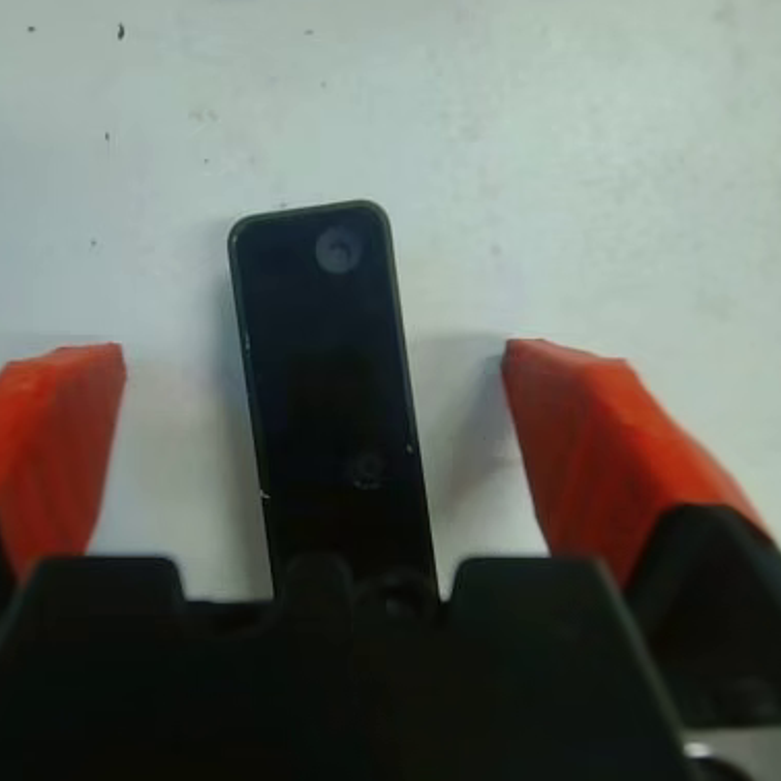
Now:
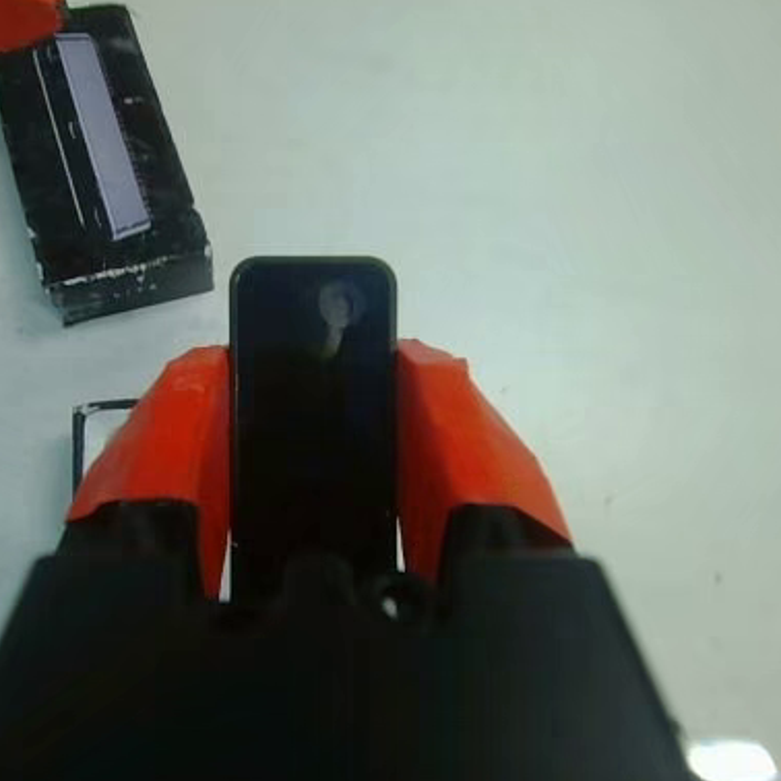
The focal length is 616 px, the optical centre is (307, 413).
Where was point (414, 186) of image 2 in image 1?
out of view
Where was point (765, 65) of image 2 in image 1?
out of view
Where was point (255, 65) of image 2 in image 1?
out of view
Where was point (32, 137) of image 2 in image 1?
out of view
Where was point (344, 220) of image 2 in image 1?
out of view
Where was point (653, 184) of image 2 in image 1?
out of view
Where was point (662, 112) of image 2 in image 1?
out of view
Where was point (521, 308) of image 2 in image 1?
out of view
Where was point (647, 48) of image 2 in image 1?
out of view
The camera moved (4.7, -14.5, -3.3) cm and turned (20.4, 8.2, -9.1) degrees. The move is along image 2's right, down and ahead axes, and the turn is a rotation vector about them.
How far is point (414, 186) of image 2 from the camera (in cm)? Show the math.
Same point in image 1: out of view, so can't triangulate
Depth by eye ≈ 24.9 cm
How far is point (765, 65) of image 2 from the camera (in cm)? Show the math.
Same point in image 1: out of view, so can't triangulate
Depth by eye ≈ 29.4 cm
